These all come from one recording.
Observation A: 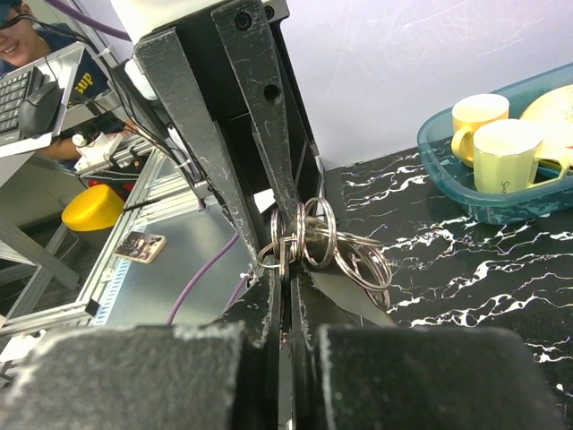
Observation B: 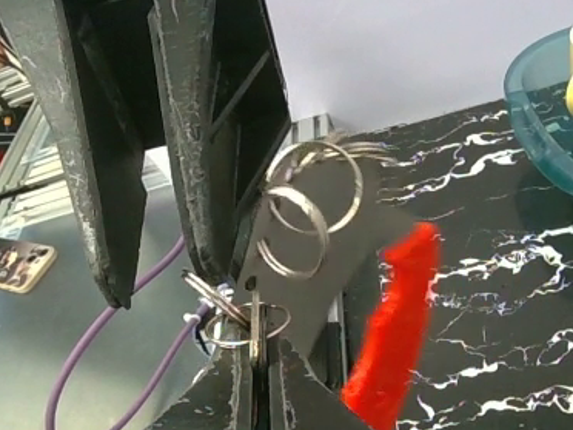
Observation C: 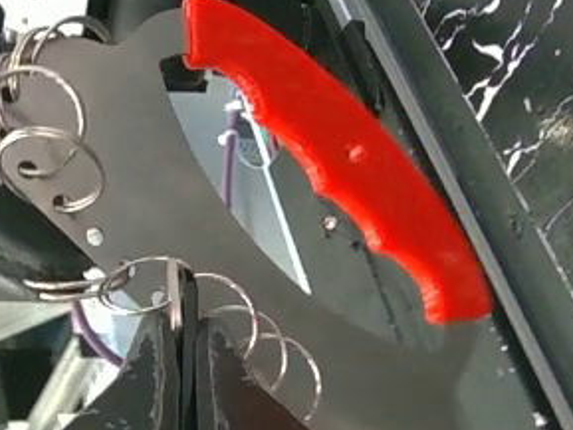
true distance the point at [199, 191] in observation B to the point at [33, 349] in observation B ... 61.7 centimeters.
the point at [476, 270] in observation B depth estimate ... 54.5 centimeters.
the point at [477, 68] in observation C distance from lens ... 40.2 centimeters.
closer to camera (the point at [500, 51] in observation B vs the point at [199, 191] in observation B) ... The point at [199, 191] in observation B.
